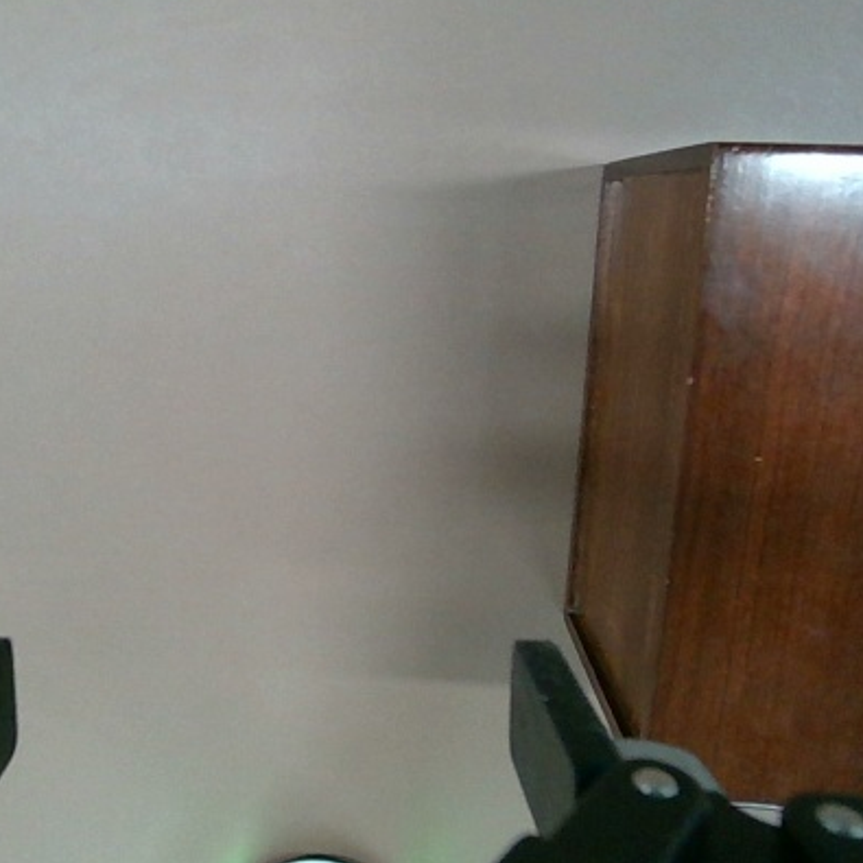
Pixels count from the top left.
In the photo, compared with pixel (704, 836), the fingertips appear higher.
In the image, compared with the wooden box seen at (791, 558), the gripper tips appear lower.
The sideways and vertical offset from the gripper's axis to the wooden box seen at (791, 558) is 25 cm right and 6 cm down.
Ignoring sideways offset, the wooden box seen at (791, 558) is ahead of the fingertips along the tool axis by 25 cm.
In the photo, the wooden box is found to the right of the gripper.
